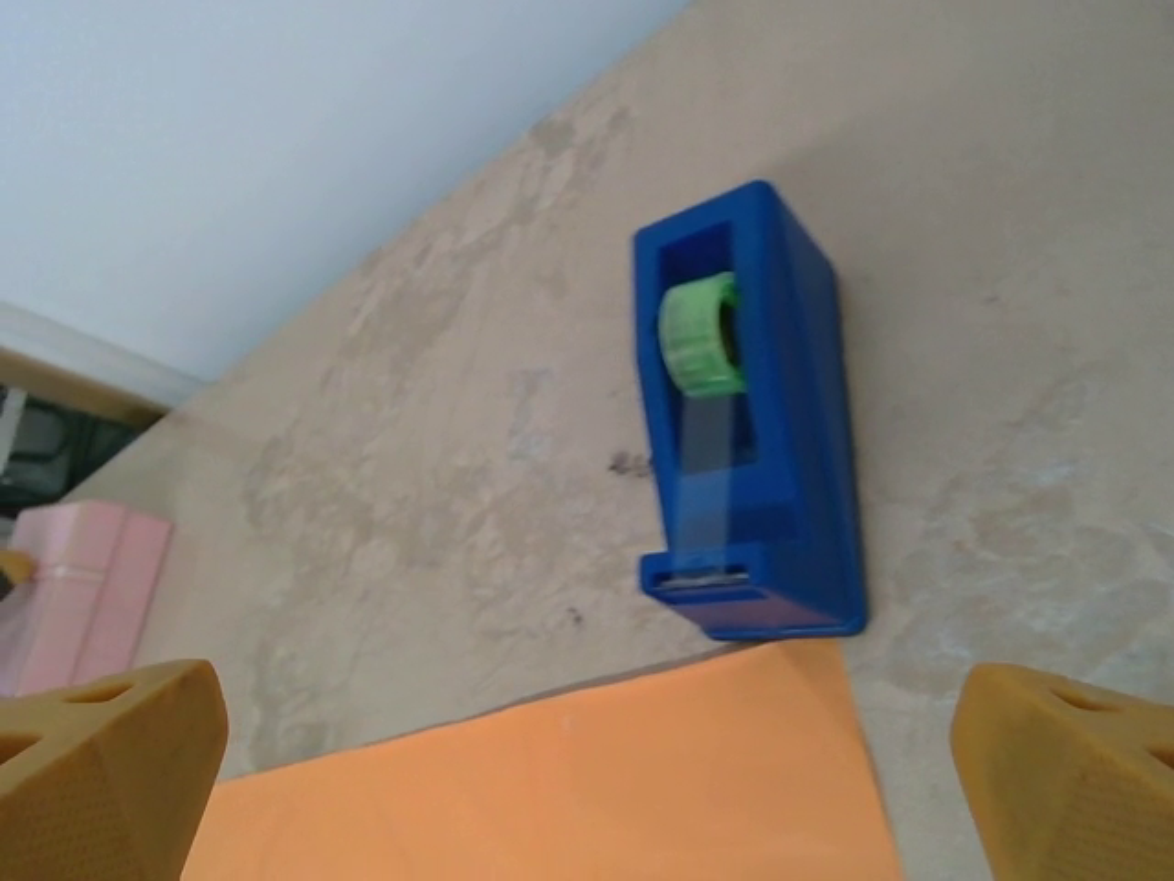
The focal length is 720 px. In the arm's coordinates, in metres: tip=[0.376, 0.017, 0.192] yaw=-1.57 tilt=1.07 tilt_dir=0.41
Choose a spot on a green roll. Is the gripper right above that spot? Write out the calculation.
Green roll: at (701, 334)
Spot straight below the gripper: (928, 756)
Error right in the image: about -0.027 m
Error up in the image: about 0.124 m
Image right, in the arm's axes = (cos(yaw), sin(yaw)) = (cos(-1.57), sin(-1.57)) = (0.001, -1.000)
Image up, in the arm's axes = (-sin(yaw), cos(yaw)) = (1.000, 0.001)
Move = error right * image right + error up * image up = -0.027 * (0.001, -1.000) + 0.124 * (1.000, 0.001) = (0.124, 0.027) m
New position = tip + move = (0.376, 0.017) + (0.124, 0.027) = (0.500, 0.044) m
Length of the move = sqrt(0.124^2 + 0.027^2) = 0.127 m
Lined up (within 0.02 m)? 0.127 >= 0.02, so no
